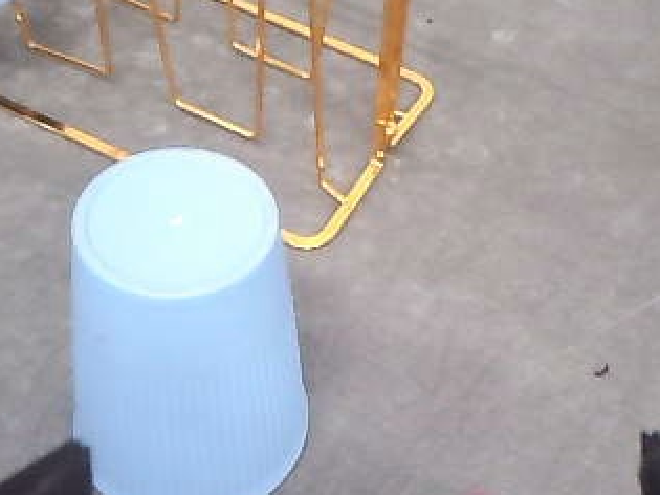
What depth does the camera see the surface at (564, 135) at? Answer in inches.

18.0 inches.

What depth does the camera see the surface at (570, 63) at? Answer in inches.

19.4 inches.

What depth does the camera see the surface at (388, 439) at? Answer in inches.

13.6 inches.

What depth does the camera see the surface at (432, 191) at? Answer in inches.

16.8 inches.

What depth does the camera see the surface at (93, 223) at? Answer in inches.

10.2 inches.

